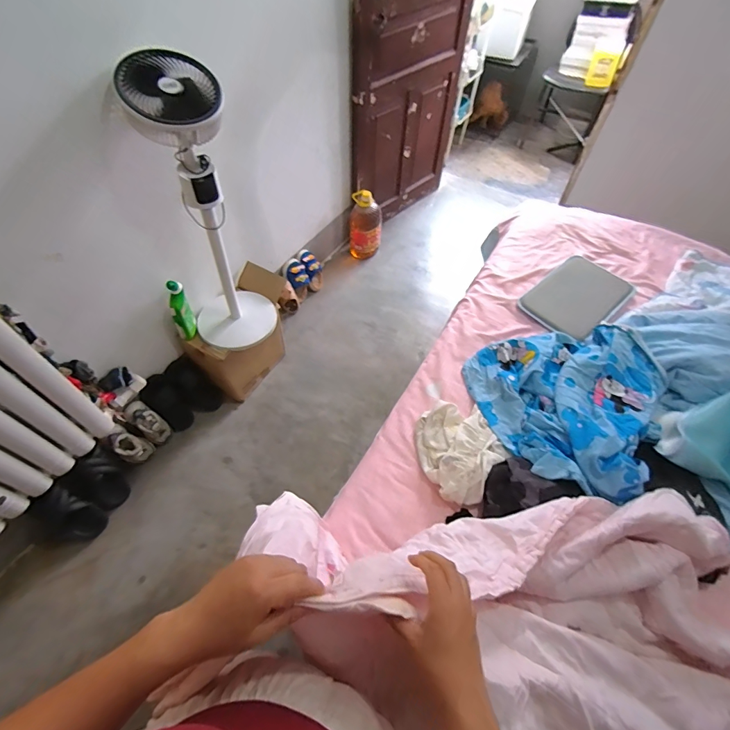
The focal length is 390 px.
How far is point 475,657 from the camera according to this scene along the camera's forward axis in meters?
0.373

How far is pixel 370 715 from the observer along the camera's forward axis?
40.5 cm

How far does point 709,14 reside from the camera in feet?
5.162

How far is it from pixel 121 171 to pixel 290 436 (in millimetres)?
1027

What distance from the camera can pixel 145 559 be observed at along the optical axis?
4.207 ft

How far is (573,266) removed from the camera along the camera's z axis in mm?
1362

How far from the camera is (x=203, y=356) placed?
4.877 feet

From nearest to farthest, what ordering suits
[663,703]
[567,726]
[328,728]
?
[328,728] → [567,726] → [663,703]

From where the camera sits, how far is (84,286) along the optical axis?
3.531ft

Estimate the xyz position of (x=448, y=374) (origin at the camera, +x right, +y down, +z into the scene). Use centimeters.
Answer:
(23.7, 2.7, 111.2)

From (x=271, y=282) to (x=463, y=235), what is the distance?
157.9 centimetres

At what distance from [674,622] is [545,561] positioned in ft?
0.760

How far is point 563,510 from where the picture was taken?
0.753 m

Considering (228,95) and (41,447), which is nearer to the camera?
(41,447)

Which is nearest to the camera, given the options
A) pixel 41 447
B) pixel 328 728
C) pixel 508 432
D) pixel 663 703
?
pixel 328 728

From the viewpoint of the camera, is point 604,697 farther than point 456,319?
No

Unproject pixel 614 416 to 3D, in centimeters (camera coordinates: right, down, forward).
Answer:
(58.3, 12.1, 91.9)

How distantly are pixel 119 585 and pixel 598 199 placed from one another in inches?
112.99

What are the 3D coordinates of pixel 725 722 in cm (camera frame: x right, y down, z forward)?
(59.3, 58.8, 64.7)

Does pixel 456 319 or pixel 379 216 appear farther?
pixel 379 216

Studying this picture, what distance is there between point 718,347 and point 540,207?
0.906 metres

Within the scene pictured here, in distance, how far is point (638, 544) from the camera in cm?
73.3

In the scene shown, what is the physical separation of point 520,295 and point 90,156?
1269 mm
